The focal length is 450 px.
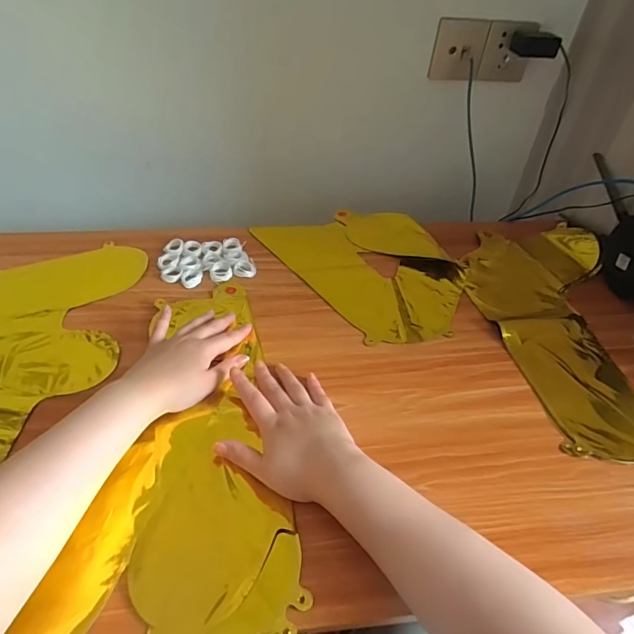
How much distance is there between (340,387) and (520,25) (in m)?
0.66

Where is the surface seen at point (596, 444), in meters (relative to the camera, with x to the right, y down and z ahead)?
(0.297, 0.135, 0.475)

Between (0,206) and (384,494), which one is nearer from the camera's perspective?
(384,494)

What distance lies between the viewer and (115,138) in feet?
2.94

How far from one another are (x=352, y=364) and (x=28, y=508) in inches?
13.35

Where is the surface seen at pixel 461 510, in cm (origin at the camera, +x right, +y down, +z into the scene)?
(13.4, 18.0, 41.4)

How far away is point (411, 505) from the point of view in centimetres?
34.8

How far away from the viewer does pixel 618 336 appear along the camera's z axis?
23.47 inches

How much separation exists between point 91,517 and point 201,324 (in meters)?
0.23

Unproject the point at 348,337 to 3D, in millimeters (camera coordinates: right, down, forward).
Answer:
(41, 26, 567)

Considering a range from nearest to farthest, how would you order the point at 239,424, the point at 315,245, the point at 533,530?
the point at 533,530 < the point at 239,424 < the point at 315,245

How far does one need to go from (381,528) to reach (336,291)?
13.45 inches

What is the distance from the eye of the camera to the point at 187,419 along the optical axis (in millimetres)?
474

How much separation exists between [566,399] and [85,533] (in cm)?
51.1

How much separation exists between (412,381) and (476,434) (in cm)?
8.8

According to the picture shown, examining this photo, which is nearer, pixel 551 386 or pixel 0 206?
pixel 551 386

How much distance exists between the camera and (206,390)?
0.48 metres

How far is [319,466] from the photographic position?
1.271 ft

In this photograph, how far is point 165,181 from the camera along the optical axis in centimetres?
93.6

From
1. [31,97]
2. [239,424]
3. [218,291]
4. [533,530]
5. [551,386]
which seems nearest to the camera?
[533,530]

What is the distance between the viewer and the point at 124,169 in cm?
91.6

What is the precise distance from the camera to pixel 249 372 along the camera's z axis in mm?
515

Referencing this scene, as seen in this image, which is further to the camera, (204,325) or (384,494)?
(204,325)
